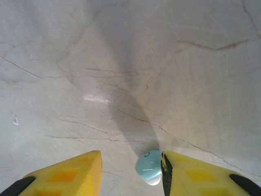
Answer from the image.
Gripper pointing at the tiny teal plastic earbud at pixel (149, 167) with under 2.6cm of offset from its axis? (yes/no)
yes
